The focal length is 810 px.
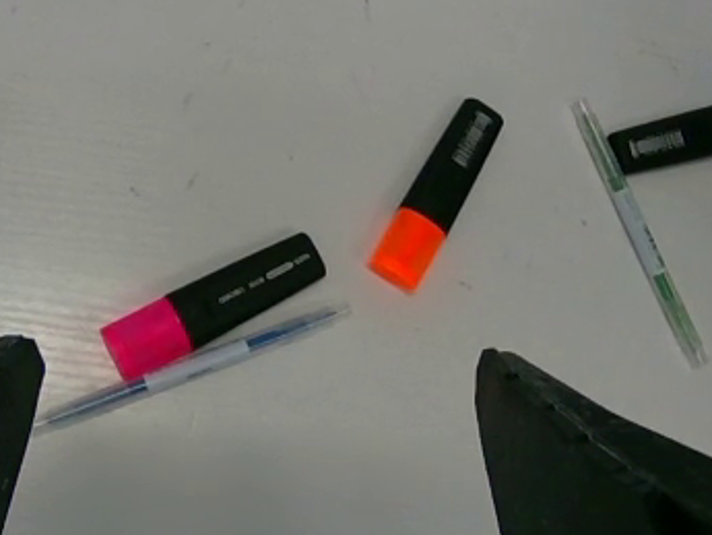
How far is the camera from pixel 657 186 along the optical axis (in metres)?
0.452

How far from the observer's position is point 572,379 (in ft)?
1.368

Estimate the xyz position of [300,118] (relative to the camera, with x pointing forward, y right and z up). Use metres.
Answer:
(0.396, -0.028, 0.072)

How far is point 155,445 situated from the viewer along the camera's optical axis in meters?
0.349

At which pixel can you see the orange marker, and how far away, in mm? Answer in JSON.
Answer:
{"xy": [440, 195], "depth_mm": 395}

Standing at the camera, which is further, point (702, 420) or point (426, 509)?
point (702, 420)

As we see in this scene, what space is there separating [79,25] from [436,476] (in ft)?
0.886

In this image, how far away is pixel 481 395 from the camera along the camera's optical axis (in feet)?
0.487

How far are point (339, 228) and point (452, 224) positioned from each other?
5.6 cm

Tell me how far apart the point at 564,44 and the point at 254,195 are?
19.4 centimetres

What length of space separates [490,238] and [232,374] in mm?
148

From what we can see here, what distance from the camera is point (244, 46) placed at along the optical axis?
39.4cm

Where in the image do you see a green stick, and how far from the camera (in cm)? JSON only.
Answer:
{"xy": [640, 234], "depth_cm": 44.2}

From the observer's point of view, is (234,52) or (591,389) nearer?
(234,52)

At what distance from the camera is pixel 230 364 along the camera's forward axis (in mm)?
364

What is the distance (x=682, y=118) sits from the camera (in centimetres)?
45.0

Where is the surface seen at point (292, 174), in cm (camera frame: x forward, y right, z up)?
(38.9, -3.1, 4.5)

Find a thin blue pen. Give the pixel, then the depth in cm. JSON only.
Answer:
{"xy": [192, 370], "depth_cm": 35.6}

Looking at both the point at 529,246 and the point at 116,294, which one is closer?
the point at 116,294

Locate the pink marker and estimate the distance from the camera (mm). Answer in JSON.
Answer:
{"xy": [213, 306], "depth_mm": 353}

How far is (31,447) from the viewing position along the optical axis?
0.333m
